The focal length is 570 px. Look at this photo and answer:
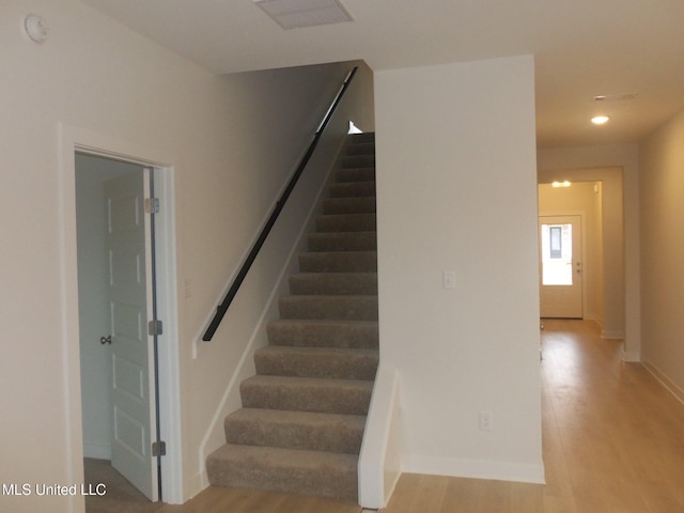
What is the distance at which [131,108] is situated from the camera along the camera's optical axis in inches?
114

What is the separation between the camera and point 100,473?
3.77m

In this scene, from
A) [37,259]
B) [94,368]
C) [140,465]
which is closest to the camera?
[37,259]

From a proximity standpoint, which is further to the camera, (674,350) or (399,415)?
(674,350)

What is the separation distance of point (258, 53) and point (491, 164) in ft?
4.98

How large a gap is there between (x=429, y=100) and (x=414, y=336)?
1.47 metres

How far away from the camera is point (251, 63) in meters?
3.46

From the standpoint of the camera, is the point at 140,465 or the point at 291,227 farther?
the point at 291,227

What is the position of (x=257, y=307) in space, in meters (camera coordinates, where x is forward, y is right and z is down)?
(4.31, -0.64, 0.38)

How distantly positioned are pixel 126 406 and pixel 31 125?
78.1 inches

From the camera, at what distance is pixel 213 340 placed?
12.0 ft

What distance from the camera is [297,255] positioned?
5.17 m

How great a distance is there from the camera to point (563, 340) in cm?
856

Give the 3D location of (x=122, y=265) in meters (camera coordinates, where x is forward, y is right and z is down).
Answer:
(3.55, -1.36, 0.06)

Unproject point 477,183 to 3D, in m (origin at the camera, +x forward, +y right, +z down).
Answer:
(3.49, 0.82, -0.45)

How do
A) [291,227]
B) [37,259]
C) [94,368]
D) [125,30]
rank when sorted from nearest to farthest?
[37,259] < [125,30] < [94,368] < [291,227]

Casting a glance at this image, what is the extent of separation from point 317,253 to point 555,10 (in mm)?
2929

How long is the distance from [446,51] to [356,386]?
7.09ft

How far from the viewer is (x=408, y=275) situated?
3.61 m

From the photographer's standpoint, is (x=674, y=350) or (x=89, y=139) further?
(x=674, y=350)

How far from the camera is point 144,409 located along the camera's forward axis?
11.0 ft

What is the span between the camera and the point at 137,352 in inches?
135

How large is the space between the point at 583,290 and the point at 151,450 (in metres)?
9.57
